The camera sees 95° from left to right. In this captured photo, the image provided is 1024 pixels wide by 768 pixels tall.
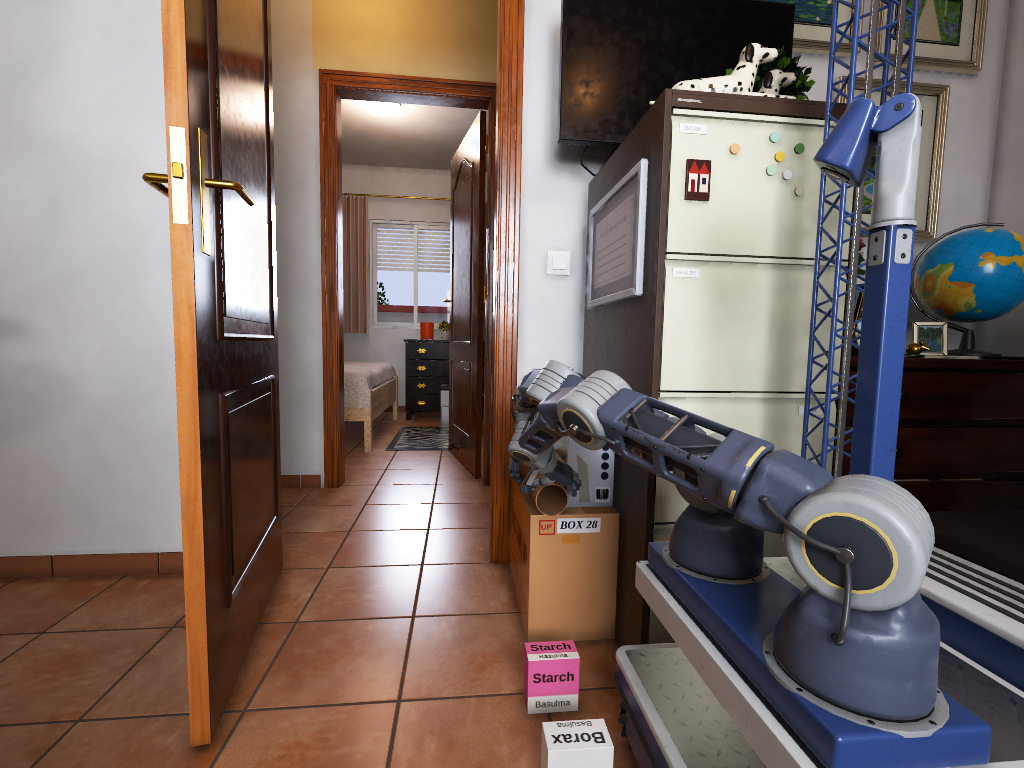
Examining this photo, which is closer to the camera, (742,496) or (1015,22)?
(742,496)

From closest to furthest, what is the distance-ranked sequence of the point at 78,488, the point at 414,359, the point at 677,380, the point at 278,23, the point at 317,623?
the point at 677,380
the point at 317,623
the point at 78,488
the point at 278,23
the point at 414,359

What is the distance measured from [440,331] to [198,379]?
4438mm

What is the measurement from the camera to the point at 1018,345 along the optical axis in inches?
65.97

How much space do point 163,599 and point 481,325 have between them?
1.777 metres

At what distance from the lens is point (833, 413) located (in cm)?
110.5

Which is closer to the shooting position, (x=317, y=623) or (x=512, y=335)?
(x=317, y=623)

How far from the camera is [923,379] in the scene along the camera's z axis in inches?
49.21

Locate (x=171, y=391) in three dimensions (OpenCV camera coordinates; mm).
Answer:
(-1093, 24, 1519)

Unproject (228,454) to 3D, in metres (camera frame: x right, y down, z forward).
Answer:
(-0.604, 0.150, 1.008)

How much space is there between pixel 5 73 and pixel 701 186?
1.999m

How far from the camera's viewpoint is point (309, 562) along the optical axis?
5.435 feet

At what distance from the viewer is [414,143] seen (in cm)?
442.9

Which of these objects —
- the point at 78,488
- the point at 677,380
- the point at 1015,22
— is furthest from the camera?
the point at 1015,22

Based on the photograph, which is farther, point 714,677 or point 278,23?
point 278,23

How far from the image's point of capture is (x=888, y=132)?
604 millimetres

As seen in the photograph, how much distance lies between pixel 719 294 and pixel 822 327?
262 millimetres

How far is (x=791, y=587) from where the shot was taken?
0.691m

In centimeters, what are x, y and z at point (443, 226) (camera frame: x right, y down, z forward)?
(-74.9, -172.3, 517.4)

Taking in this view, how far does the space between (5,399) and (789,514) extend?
6.906 ft

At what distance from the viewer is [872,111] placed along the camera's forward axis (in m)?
0.595

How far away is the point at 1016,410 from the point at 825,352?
2.928 ft

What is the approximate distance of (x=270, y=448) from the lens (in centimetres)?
139.8
